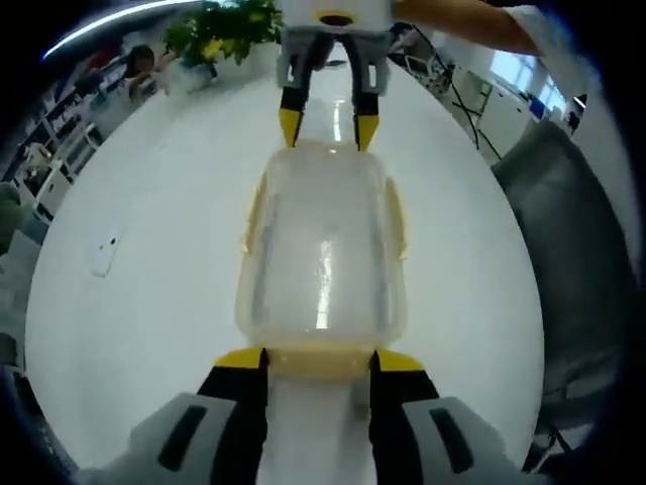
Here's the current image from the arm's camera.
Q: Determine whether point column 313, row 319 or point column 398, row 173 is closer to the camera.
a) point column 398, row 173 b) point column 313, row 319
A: b
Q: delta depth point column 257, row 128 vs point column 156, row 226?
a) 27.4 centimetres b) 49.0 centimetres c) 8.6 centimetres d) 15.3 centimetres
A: c
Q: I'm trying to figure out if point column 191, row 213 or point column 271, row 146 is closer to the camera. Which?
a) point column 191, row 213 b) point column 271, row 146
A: a
